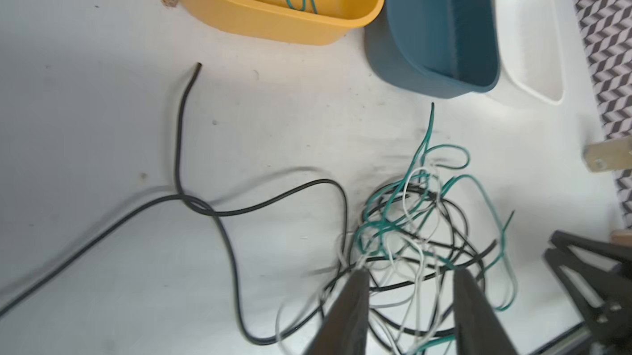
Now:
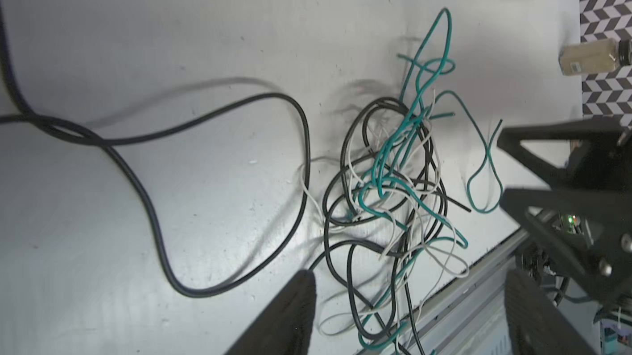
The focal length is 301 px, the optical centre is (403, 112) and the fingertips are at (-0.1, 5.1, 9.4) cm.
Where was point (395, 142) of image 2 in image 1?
[413, 213]
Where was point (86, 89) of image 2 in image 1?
[212, 179]
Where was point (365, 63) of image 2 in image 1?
[391, 158]
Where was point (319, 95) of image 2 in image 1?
[357, 179]
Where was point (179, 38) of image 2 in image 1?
[269, 146]
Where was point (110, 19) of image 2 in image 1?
[234, 135]
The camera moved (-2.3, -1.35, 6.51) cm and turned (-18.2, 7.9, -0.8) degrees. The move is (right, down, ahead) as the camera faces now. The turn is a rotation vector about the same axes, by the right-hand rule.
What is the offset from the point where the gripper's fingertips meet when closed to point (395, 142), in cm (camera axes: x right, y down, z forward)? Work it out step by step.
Match in image 1: (413, 213)
Lens distortion: small, but non-square pixels can throw off triangulation
Depth ≈ 26.7 cm
Right of the camera ≈ -0.7 cm
Down from the camera ≈ 2.5 cm
Offset = (right, down, depth) - fingertips = (-0.7, 2.5, 26.7) - (-0.1, 5.1, 9.4) = (-0.6, -2.6, 17.3) cm
Between the fingers? no
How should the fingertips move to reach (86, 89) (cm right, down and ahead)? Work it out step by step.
Match in image 1: (212, 179)
Lens distortion: small
Without the rotation = (212, 179) rotated by (18.2, -7.9, 0.8) degrees = (152, 81)
Parallax in x = 152 - 86 = 66 px
Pixels from centre = 152 - 403 = -251 px
Depth = (focal length × move right - pixels from centre × move ahead) / parallax = (301 × (-2.3) - (-251) × 6.51) / 66 = (-692.3 - (-1634.01)) / 66 = 941.71 / 66 = 14.3 cm
Right of the camera = (x - centre x) × depth / focal length = (86 - 403) × 14.3 / 301 = -15.1 cm
Down from the camera = (y - centre y) × depth / focal length = (89 - 112) × 14.3 / 301 = -1.1 cm
Offset = (right, down, depth) - fingertips = (-15.1, -1.1, 14.3) - (-0.1, 5.1, 9.4) = (-15.0, -6.2, 4.9) cm
Between the fingers? no
